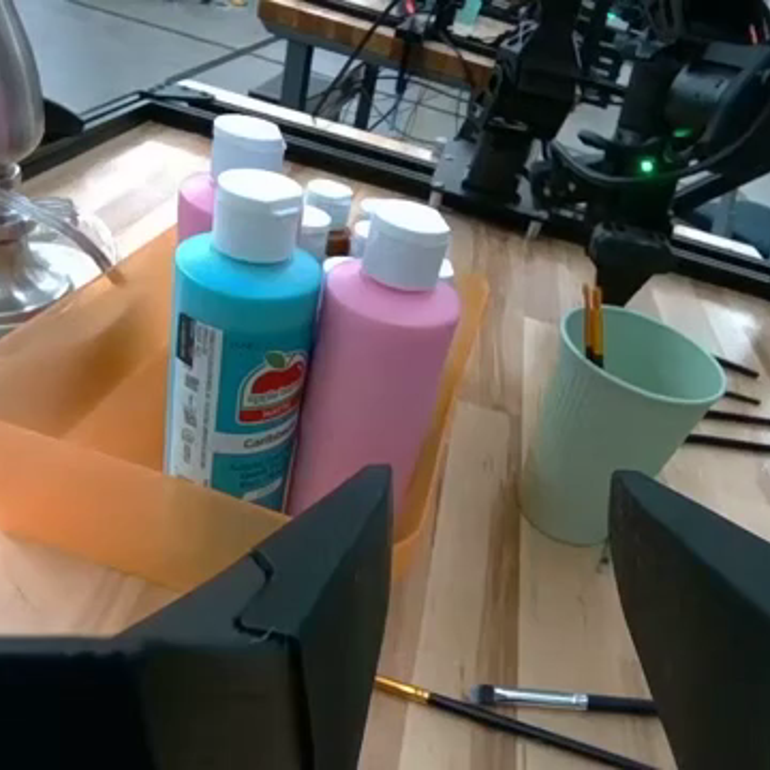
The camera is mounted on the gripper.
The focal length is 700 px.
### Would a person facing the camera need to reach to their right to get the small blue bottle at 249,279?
yes

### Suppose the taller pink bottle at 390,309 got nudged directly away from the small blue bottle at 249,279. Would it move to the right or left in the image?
right

